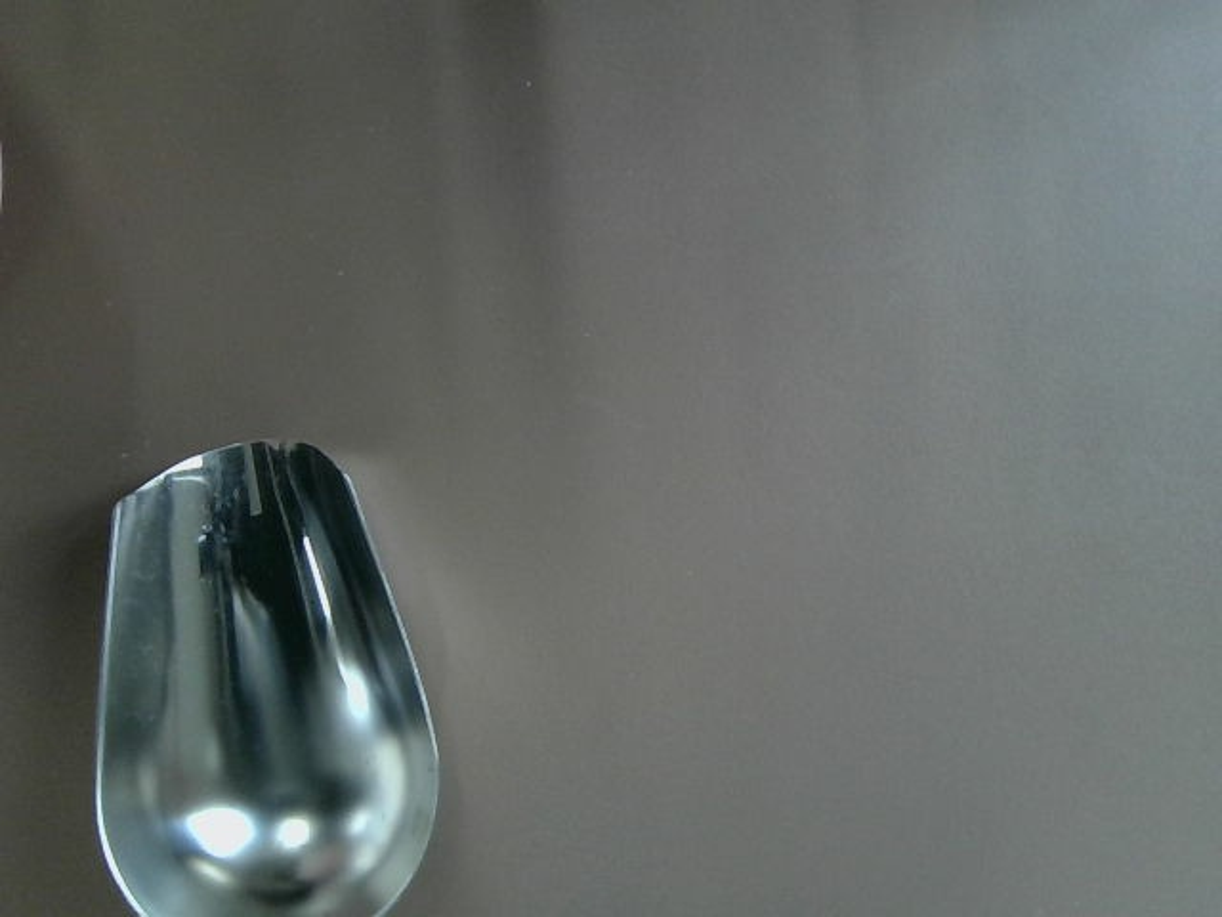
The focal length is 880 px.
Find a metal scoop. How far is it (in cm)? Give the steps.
Pixel: (270, 749)
Edges: (102, 680), (419, 680)
Apparent size = 419 − 102 = 317 px
Actual size ≈ 9.1 cm
Distance from the camera = focal length × actual size / apparent size = 880 × 9.1 / 317 = 25.3 cm
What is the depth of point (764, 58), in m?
0.282
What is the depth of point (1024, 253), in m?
0.294
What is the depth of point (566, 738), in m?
0.298
